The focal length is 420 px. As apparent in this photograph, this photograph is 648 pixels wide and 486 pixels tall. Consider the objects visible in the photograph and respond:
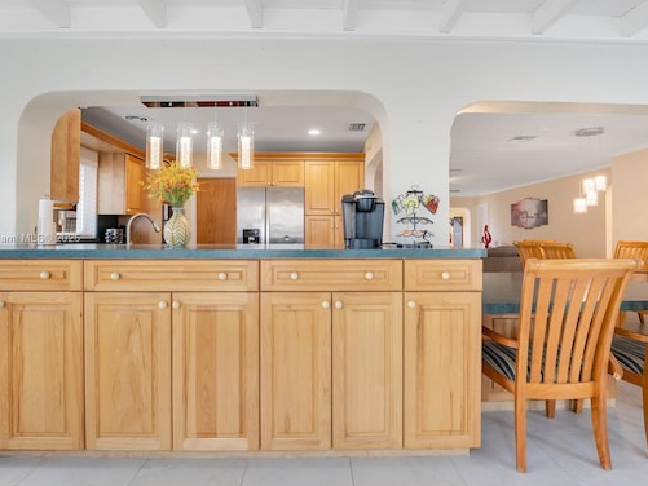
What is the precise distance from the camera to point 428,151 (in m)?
2.45

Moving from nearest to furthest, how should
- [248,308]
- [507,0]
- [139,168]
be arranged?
[248,308]
[507,0]
[139,168]

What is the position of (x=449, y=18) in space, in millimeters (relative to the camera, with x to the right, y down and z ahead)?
(682, -1219, 2243)

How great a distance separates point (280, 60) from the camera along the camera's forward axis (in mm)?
2454

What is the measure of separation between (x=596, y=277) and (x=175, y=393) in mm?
1896

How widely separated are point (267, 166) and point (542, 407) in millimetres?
4373

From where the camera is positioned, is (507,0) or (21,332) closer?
(21,332)

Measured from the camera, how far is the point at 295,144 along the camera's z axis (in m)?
5.69

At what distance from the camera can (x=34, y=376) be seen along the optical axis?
6.21 feet

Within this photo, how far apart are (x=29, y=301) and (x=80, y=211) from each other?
9.90 feet

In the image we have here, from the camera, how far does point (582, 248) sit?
8.01 meters

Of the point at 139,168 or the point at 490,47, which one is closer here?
the point at 490,47

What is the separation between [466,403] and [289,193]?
13.6ft

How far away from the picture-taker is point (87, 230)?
4.63 metres

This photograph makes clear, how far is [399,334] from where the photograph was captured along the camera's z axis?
74.2 inches

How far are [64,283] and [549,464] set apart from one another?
7.74 ft

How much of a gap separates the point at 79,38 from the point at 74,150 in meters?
1.05

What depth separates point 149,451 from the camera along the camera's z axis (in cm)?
195

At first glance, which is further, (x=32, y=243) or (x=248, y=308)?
(x=32, y=243)

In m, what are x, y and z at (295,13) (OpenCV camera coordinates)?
(-0.16, -1.30, 2.35)

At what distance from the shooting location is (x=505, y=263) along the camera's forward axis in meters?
4.87

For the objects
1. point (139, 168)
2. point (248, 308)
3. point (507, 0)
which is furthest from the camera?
point (139, 168)

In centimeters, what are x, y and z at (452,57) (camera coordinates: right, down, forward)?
(77, -111, 247)
